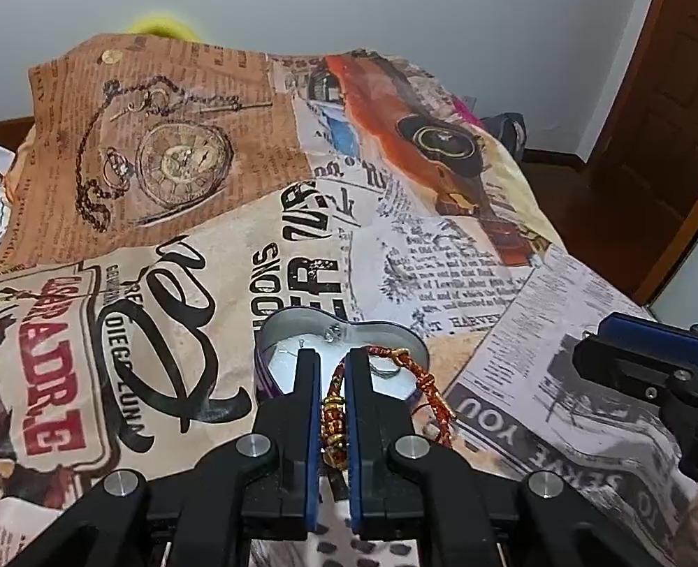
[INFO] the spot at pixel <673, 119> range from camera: 1.421 m.
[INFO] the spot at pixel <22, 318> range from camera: 0.238 m.
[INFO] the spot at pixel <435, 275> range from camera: 0.346 m.
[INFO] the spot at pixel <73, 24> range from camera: 0.945 m.
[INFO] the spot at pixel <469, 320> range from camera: 0.320 m.
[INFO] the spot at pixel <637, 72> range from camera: 1.543 m.
